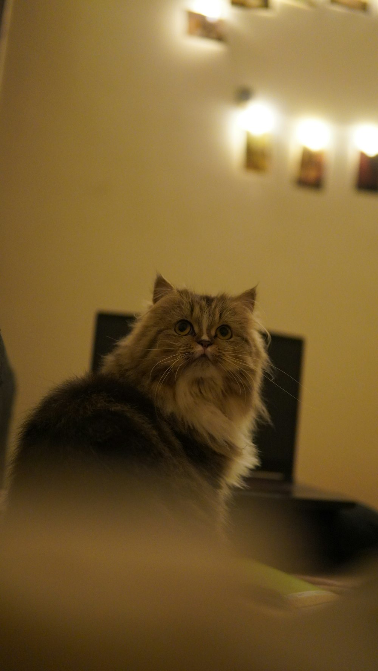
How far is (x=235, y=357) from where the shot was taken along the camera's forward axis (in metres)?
1.30

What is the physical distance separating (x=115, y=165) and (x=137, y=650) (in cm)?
275

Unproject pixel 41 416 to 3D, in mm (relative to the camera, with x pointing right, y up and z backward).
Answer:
(-279, -154, -896)

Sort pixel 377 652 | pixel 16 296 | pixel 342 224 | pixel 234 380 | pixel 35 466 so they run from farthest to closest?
pixel 342 224 → pixel 16 296 → pixel 234 380 → pixel 35 466 → pixel 377 652

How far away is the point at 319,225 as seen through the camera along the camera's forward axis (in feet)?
10.4

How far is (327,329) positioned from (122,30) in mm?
2262

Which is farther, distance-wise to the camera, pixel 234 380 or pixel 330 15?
pixel 330 15

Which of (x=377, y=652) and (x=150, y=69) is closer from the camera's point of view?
(x=377, y=652)

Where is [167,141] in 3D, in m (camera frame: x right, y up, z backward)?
(-0.13, 1.21, -2.94)

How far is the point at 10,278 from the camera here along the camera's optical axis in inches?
107

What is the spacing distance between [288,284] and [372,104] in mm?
1431

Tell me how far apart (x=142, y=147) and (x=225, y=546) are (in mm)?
2585

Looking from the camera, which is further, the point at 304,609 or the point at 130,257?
the point at 130,257

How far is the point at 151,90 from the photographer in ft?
9.57

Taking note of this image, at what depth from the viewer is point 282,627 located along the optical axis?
491 millimetres

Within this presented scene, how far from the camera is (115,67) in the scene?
2867mm

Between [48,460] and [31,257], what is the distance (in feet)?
7.15

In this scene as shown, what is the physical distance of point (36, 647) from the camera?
534mm

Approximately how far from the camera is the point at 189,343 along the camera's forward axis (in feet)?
4.10

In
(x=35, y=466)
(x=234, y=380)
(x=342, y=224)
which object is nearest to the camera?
(x=35, y=466)

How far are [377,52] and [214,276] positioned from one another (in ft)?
6.51

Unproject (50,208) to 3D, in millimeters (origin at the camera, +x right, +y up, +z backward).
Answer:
(-814, 746, -2785)

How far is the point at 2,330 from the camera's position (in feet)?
8.86
